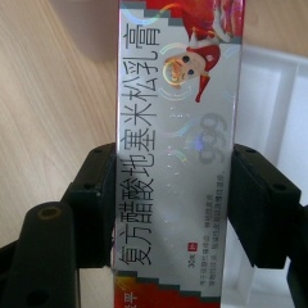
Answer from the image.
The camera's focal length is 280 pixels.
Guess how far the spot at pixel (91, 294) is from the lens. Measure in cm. Looks like 25.6 centimeters.
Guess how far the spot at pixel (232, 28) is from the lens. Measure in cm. Looks like 8.8 centimeters.
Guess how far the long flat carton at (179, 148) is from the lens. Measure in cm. Looks like 9.3 centimeters.
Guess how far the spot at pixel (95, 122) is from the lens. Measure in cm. Looks like 24.6 centimeters.
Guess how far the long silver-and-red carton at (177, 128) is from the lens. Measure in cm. Looks like 9.2 centimeters.
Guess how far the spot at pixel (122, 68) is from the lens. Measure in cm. Looks like 9.0 centimeters.
